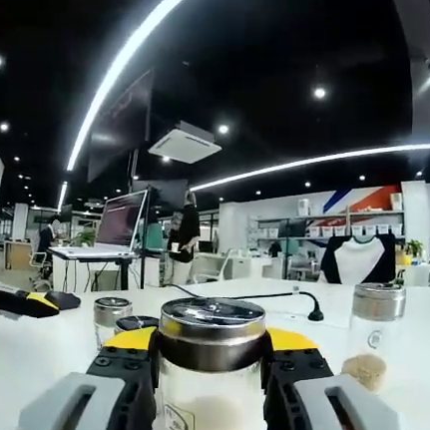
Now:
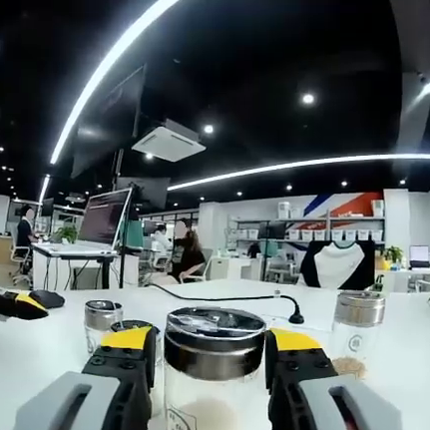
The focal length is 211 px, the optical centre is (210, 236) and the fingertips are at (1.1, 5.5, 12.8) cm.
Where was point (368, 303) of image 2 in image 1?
[388, 294]
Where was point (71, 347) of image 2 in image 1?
[84, 348]
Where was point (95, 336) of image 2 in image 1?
[104, 335]
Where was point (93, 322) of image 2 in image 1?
[102, 319]
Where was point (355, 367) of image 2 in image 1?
[375, 364]
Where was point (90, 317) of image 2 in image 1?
[99, 314]
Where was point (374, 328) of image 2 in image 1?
[395, 323]
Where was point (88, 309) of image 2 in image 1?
[97, 306]
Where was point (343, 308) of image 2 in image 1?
[361, 301]
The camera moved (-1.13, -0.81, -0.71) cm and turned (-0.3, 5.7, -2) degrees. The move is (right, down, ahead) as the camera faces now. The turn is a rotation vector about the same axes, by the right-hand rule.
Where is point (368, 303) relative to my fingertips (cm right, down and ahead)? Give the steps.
Same point in image 1: (388, 294)
Lens distortion: too large to triangulate
Depth by eye: about 13.9 cm
Right of the camera: about 13.8 cm
Down from the camera: about 5.9 cm
Offset = (right, down, depth) - fingertips = (13.8, 5.9, 13.9) - (1.1, 5.5, 12.8) = (12.7, 0.4, 1.1) cm
Would the fingertips close on that exact spot? no
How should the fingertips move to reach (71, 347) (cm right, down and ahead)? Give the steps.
Same point in image 1: (84, 348)
Lens distortion: too large to triangulate
Depth by eye: about 22.4 cm
Right of the camera: about -20.2 cm
Down from the camera: about 16.2 cm
Offset = (right, down, depth) - fingertips = (-20.2, 16.2, 22.4) - (1.1, 5.5, 12.8) = (-21.3, 10.7, 9.6) cm
Would the fingertips close on that exact spot? no
